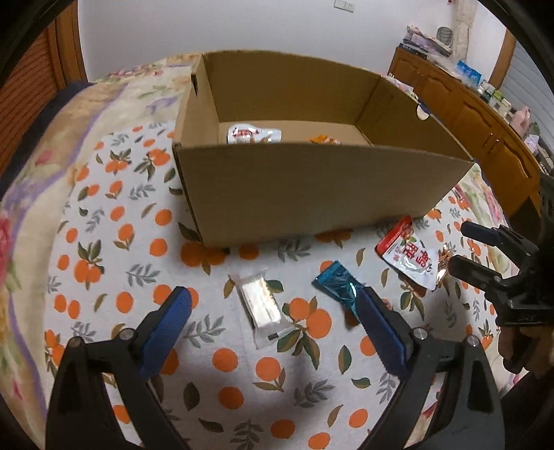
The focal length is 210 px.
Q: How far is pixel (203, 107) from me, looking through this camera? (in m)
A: 0.185 meters
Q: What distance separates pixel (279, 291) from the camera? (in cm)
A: 18.9 centimeters
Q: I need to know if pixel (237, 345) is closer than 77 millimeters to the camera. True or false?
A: false
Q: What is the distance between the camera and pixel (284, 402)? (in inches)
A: 5.3 inches
